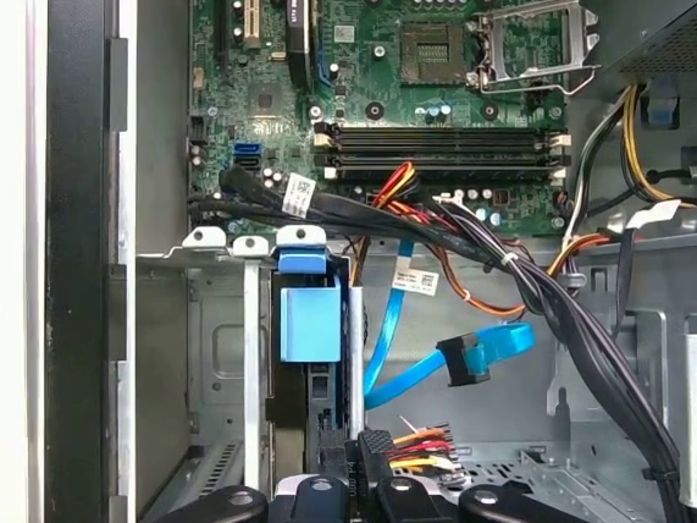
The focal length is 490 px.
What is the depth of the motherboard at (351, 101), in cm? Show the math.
True size ~ 24.3 cm
Endpoints: (191, 101), (564, 101)
Apparent size = 564 - 191 = 373 px
Distance = focal length * true size / apparent size = 490 * 24.3 / 373 = 31.9 cm
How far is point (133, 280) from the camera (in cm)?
16.1
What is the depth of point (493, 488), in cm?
11.3
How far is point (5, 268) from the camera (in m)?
0.328
